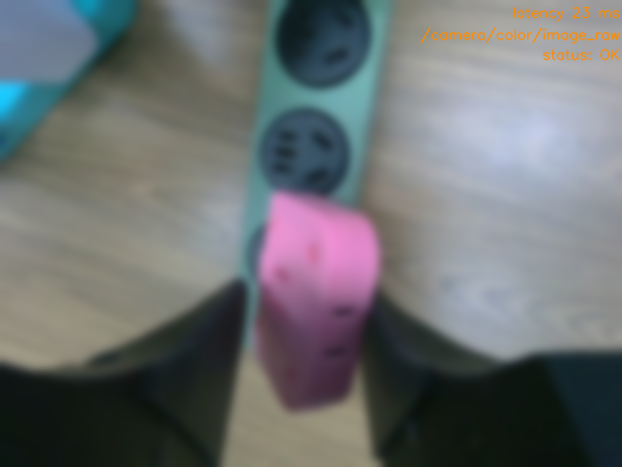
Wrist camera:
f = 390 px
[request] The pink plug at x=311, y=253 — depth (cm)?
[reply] 11.3
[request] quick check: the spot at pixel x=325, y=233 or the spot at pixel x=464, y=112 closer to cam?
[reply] spot at pixel x=325, y=233
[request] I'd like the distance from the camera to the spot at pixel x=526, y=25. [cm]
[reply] 15.7
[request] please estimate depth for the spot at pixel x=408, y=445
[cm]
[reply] 7.2
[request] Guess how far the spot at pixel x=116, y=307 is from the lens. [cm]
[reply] 22.3
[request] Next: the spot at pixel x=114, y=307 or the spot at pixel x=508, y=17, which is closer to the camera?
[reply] spot at pixel x=508, y=17
